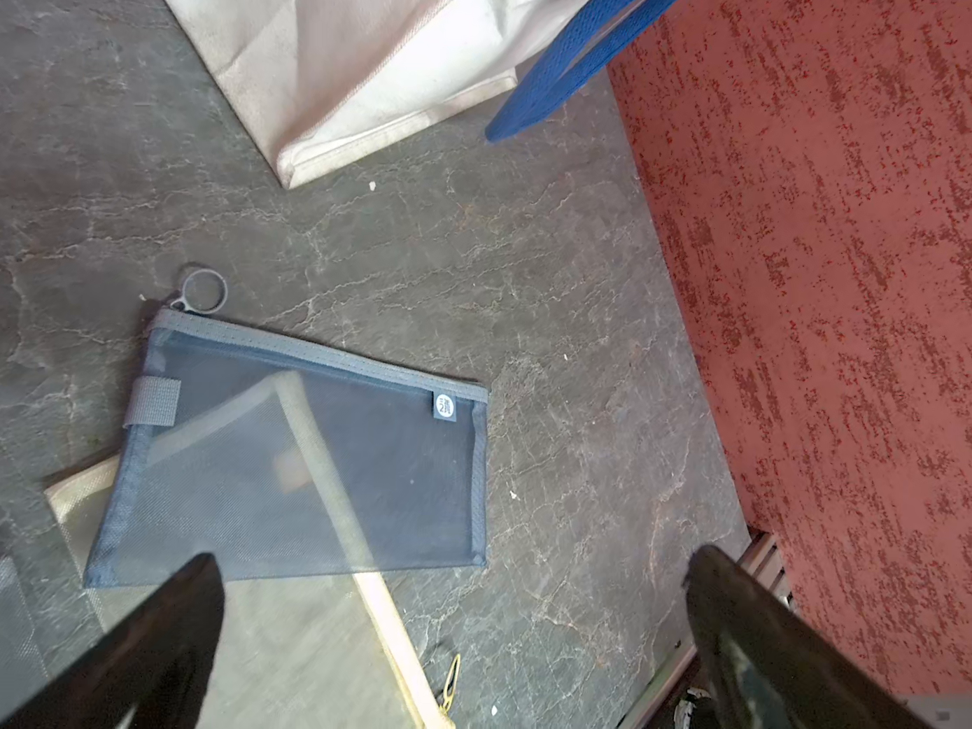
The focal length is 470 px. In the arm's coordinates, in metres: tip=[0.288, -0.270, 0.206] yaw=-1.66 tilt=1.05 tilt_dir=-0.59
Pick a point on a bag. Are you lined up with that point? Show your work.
Bag: pixel (361, 7)
Where the gripper would land if it went straight down: (207, 539)
Gap right in the image ≈ 0.000 m
Gap up in the image ≈ 0.229 m
Image right, in the arm's axes = (cos(yaw), sin(yaw)) = (cos(-1.66), sin(-1.66)) = (-0.089, -0.996)
Image up, in the arm's axes = (-sin(yaw), cos(yaw)) = (0.996, -0.089)
Move = gap right * image right + gap up * image up = 0.000 * (-0.089, -0.996) + 0.229 * (0.996, -0.089) = (0.228, -0.020) m
New position = tip + move = (0.288, -0.270) + (0.228, -0.020) = (0.516, -0.290) m
Distance to move = sqrt(0.228^2 + (-0.020)^2) = 0.229 m
Lined up (within 0.02 m)? 0.229 >= 0.02, so no
